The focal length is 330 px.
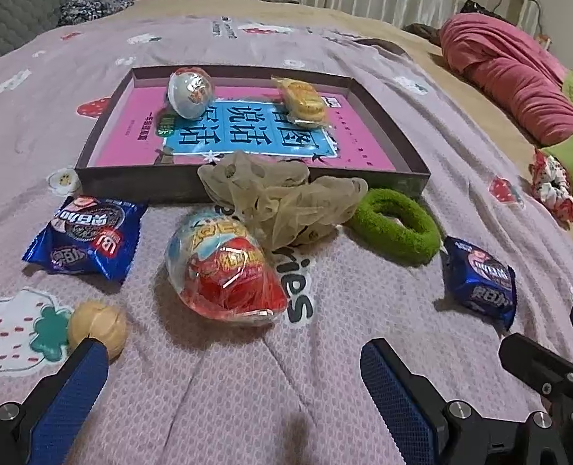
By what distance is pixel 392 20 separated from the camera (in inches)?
91.09

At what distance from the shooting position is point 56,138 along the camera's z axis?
0.272 meters

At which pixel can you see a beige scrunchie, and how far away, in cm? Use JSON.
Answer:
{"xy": [285, 200], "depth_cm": 18.4}

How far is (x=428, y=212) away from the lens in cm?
28.6

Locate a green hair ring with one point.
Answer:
(396, 224)

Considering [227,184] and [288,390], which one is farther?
[227,184]

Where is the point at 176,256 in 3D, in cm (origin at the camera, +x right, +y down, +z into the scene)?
(-5.7, 1.2, 16.3)

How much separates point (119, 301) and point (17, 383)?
8.1 cm

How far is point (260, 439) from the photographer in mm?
130

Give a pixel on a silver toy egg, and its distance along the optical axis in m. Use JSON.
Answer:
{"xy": [191, 92], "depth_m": 0.299}

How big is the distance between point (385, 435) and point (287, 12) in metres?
1.308

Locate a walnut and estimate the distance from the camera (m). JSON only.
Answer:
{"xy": [98, 328], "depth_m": 0.136}

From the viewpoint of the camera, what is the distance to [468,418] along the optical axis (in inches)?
2.59

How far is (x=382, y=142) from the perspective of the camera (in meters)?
0.352

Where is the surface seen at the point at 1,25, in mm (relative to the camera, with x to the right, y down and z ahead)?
(-731, -593, 488)

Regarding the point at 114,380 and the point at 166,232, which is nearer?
the point at 114,380

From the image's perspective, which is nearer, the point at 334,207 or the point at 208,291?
the point at 208,291

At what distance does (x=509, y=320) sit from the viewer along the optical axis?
191 mm

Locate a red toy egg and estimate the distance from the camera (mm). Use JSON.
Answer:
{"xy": [224, 270], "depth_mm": 152}

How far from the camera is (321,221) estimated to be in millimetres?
203

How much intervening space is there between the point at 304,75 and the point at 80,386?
43.6 centimetres

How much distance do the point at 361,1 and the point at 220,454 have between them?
9.639 ft

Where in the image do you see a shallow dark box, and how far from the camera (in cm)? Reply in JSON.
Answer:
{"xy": [148, 192], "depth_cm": 23.5}
